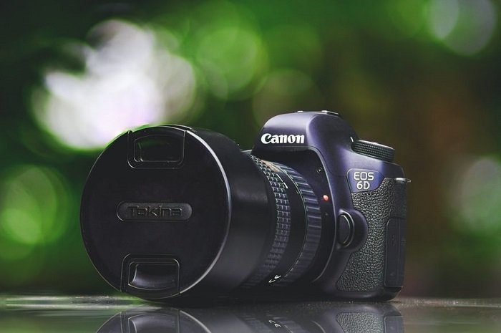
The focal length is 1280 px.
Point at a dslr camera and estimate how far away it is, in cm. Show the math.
Pixel: (247, 211)
Edges: (81, 211), (404, 214)
Apparent size = √((404 - 81)² + (214 - 211)²) = 323 px
True size ≈ 17.6 cm
Depth = focal length · true size / apparent size = 1280 · 17.6 / 323 = 69.7 cm
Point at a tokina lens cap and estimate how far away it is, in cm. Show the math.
Pixel: (155, 212)
Edges: (141, 296), (171, 126)
Apparent size = √((171 - 141)² + (296 - 126)²) = 173 px
True size ≈ 9.2 cm
Depth = focal length · true size / apparent size = 1280 · 9.2 / 173 = 68.1 cm
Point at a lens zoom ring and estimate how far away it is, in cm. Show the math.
Pixel: (280, 224)
Edges: (262, 280), (278, 175)
Apparent size = √((278 - 262)² + (280 - 175)²) = 106 px
True size ≈ 5.9 cm
Depth = focal length · true size / apparent size = 1280 · 5.9 / 106 = 71.2 cm
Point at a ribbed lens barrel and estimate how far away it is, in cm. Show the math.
Pixel: (288, 226)
Edges: (285, 283), (291, 169)
Apparent size = √((291 - 285)² + (283 - 169)²) = 114 px
True size ≈ 6.6 cm
Depth = focal length · true size / apparent size = 1280 · 6.6 / 114 = 74.1 cm
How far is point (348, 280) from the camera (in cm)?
79.4
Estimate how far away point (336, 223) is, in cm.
78.2
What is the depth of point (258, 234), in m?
0.684
